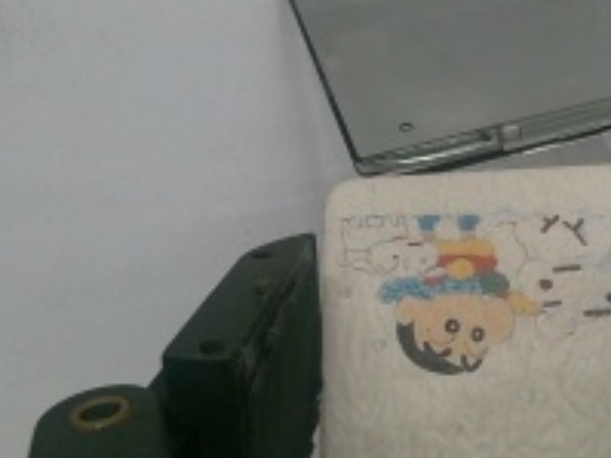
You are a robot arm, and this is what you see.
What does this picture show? A flat tile with an upside-down cartoon drawing lies against a gripper jaw on a pale surface, with a clear plastic-looking or glassy piece behind it.
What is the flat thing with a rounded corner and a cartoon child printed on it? It looks like a tile or coaster.
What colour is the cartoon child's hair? Black
how far away is the white picture tile near (514, 351) from the camera in this shot
In centimeters, please. 8.4 centimeters
What's the length of the vector from the white picture tile near (514, 351) to point (563, 176) in centimeters? 2.9 centimeters
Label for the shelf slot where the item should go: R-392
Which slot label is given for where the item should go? The item should go in slot R-392.
depth of point (23, 232)
In centimeters, please. 20.0 centimeters
